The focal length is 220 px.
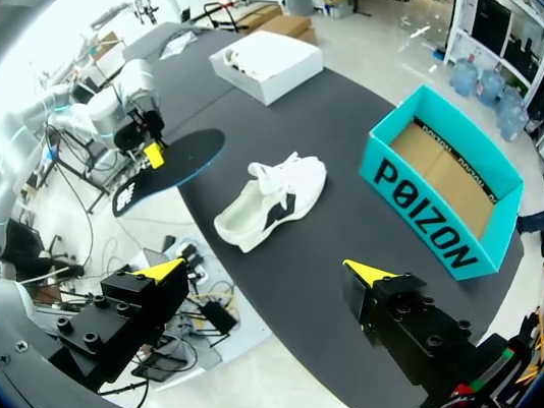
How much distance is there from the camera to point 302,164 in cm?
48.8

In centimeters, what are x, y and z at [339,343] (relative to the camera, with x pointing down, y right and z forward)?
(31.1, 15.1, 38.9)

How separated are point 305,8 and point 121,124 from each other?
3718 millimetres

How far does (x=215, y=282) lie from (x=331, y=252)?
876 mm

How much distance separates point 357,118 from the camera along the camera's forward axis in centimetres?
58.9

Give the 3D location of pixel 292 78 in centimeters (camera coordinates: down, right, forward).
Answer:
(-42.5, 7.4, 64.7)

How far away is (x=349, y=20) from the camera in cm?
222.3

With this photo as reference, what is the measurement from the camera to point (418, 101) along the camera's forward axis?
0.46 metres

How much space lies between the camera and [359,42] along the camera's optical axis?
6.371ft

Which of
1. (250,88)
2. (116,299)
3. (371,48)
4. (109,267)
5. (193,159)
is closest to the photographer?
(116,299)

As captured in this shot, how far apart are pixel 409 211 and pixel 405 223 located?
0.165 ft

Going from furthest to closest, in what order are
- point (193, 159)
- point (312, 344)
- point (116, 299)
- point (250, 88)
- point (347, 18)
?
1. point (347, 18)
2. point (250, 88)
3. point (312, 344)
4. point (193, 159)
5. point (116, 299)

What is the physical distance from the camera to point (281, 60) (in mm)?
624

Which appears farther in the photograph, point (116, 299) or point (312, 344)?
point (312, 344)

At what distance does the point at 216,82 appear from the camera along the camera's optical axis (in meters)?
0.80

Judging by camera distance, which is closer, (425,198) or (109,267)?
(425,198)

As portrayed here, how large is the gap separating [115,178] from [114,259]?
838 millimetres

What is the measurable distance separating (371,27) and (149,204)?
3.56m

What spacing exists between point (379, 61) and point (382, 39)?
0.69 metres

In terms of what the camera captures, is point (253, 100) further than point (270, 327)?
Yes

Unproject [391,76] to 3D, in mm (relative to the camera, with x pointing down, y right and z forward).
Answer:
(-1237, 1213, 1632)

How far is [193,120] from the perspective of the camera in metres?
0.73

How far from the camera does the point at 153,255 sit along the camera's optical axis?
1118mm
